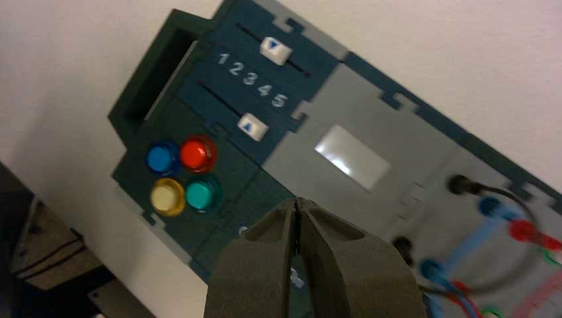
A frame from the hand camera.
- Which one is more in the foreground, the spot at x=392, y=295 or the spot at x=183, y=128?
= spot at x=392, y=295
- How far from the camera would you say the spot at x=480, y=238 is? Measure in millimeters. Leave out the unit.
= 183
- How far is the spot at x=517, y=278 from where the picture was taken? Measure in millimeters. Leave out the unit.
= 178
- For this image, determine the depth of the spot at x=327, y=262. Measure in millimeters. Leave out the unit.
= 81
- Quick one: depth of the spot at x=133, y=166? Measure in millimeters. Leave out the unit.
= 252
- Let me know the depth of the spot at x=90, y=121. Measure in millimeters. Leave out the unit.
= 374
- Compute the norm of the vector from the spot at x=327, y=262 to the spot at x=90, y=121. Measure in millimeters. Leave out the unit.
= 402
